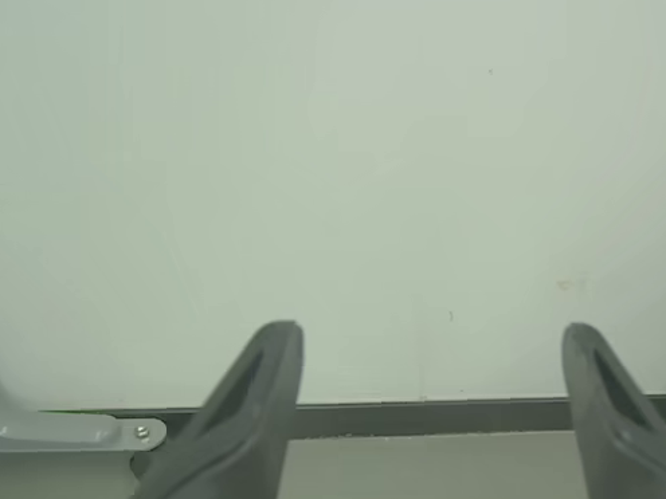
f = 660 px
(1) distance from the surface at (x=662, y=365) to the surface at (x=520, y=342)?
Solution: 7.0 in
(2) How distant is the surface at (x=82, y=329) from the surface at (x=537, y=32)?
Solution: 20.4 in
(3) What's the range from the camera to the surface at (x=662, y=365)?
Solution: 27.6 in
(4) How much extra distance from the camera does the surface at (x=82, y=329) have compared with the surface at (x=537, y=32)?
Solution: 5.7 in
